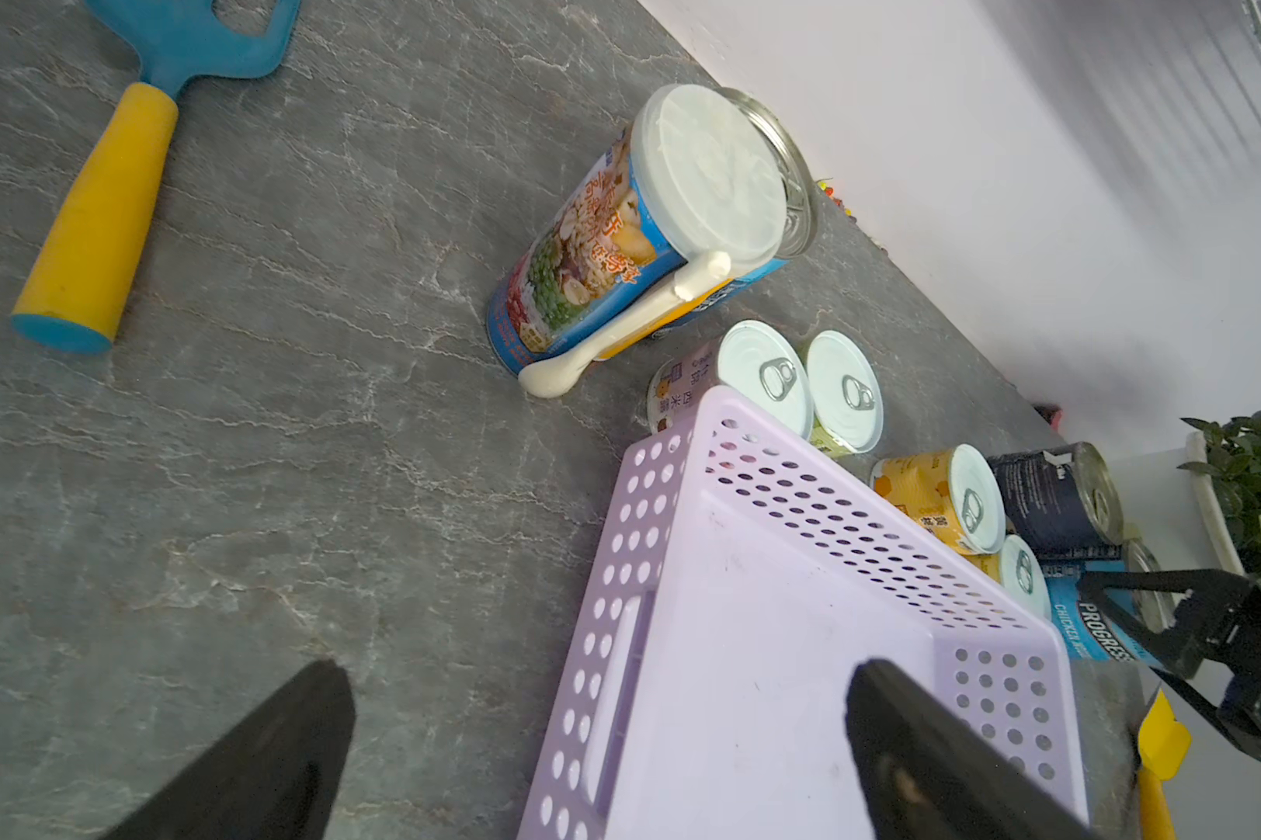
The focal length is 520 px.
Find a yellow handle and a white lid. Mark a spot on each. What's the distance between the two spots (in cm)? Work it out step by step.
Yellow handle: pixel (68, 308), depth ≈ 17.2 cm
White lid: pixel (705, 169), depth ≈ 17.4 cm
Difference across the image ≈ 21.4 cm
Depth difference = 17.4 - 17.2 = 0.2 cm
Total distance = √(difference across the image² + depth difference²) = √(21.4² + 0.2²) = 21.4 cm
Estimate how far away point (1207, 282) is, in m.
0.512
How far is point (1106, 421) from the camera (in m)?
0.685
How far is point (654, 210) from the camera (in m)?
0.168
